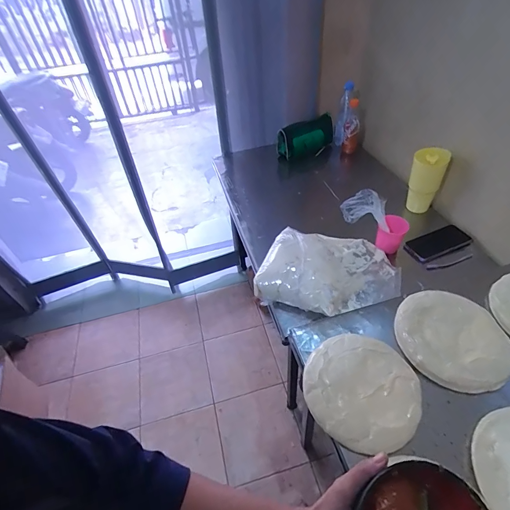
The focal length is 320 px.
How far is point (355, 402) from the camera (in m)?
0.55
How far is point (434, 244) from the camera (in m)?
0.90
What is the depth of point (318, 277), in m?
0.77
